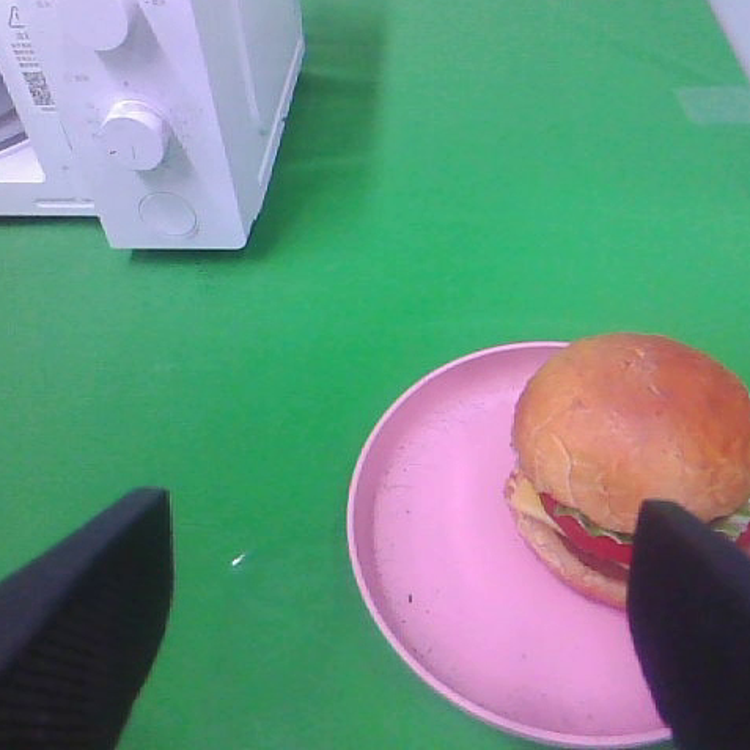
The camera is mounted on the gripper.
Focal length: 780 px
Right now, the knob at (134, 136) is 15.4 inches from the gripper tips.
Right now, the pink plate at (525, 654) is 9.9 inches from the gripper tips.
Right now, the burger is 8.5 inches from the gripper tips.
